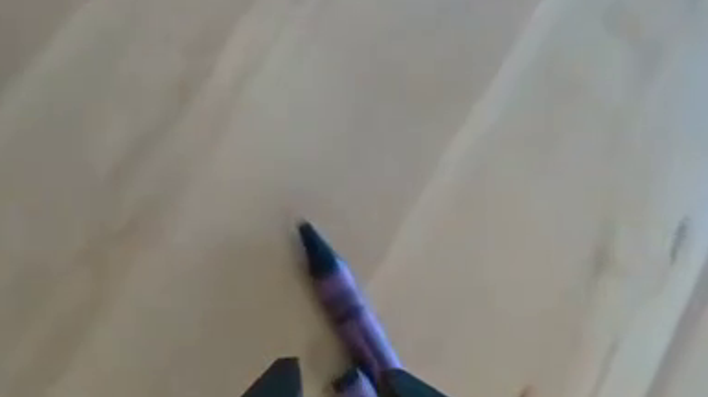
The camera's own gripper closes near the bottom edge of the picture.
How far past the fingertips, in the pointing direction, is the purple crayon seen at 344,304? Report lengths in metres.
0.036
